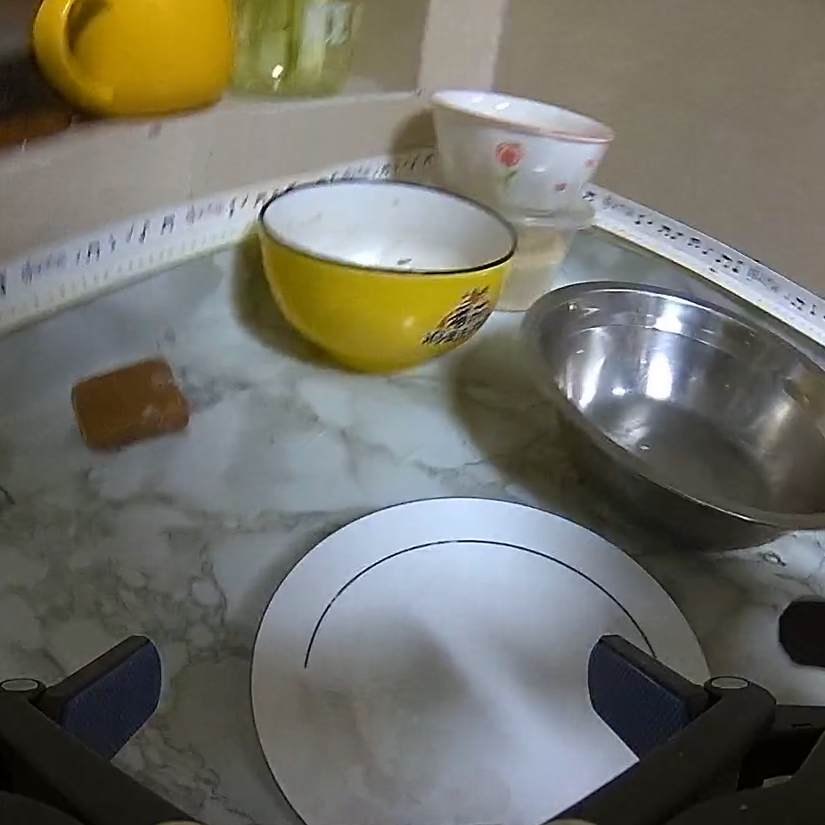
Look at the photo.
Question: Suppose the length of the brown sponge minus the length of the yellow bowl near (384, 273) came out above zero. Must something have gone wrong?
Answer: yes

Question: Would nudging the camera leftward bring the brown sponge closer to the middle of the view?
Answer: yes

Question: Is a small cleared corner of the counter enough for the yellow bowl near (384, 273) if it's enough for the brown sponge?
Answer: no

